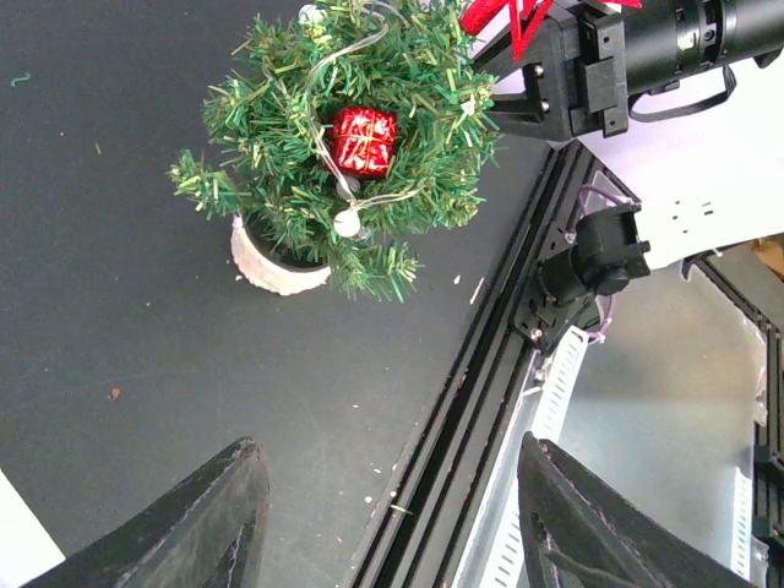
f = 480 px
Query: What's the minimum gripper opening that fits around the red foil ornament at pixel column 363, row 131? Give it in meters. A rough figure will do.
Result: around 0.03m
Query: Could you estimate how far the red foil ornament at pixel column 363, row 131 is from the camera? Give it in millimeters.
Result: around 262mm
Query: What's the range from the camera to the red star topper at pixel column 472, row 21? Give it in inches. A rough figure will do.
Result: around 9in
